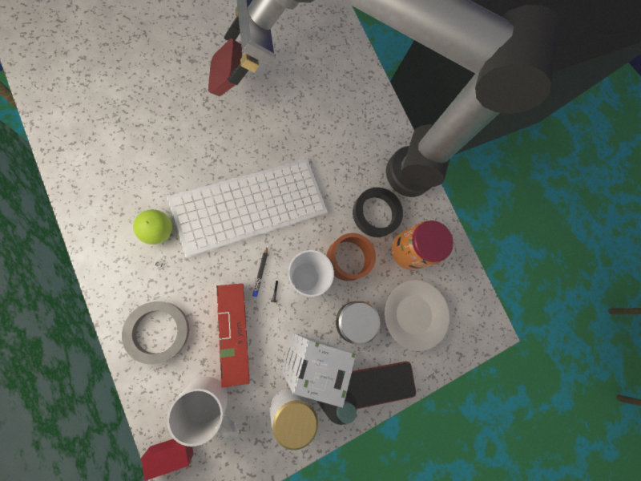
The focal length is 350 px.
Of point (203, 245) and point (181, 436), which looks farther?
point (203, 245)

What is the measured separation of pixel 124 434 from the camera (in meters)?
1.005

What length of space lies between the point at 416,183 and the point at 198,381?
574mm

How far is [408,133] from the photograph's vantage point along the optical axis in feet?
2.751

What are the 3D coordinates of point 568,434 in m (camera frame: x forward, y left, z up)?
(1.480, -1.051, -0.824)

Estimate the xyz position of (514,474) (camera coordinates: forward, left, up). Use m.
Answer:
(1.403, -0.778, -0.939)

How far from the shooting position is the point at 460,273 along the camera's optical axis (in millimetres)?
788

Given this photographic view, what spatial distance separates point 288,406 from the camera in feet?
1.843

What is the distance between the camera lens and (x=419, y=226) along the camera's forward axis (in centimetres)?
66.8

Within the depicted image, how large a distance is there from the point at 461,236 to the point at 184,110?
2.220ft

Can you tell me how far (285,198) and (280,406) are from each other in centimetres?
39.3

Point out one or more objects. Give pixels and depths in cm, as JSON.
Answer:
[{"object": "can", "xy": [292, 420], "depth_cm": 55.9}, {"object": "phone", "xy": [382, 384], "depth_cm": 69.7}, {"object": "box", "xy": [318, 369], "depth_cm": 49.0}]

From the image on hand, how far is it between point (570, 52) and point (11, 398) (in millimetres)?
1680

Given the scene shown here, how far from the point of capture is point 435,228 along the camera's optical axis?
26.47 inches

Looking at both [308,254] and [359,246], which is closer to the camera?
[308,254]

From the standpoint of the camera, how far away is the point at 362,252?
755 mm

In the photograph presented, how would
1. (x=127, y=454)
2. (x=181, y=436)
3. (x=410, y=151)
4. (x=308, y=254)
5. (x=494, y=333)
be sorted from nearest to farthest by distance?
(x=181, y=436)
(x=308, y=254)
(x=410, y=151)
(x=494, y=333)
(x=127, y=454)

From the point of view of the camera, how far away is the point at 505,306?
5.083ft
